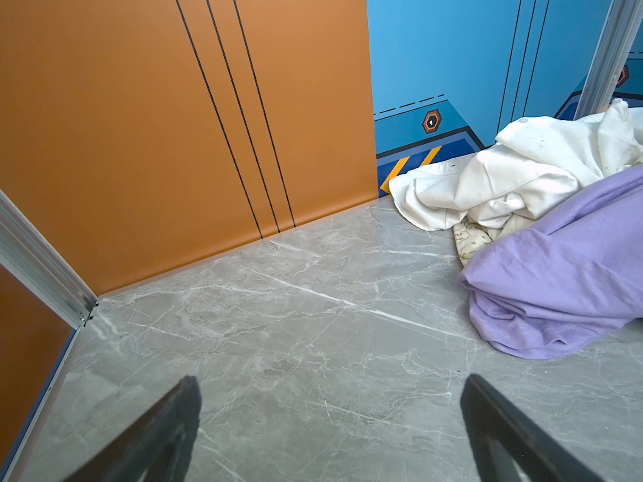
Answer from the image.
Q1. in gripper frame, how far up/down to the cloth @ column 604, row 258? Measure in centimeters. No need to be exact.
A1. 6 down

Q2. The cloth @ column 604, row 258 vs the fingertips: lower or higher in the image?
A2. higher

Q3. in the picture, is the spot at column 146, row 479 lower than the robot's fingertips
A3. yes

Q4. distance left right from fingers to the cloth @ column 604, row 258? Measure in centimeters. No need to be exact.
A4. 28 right

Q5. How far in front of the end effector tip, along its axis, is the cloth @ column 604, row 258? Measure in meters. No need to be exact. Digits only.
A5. 0.18

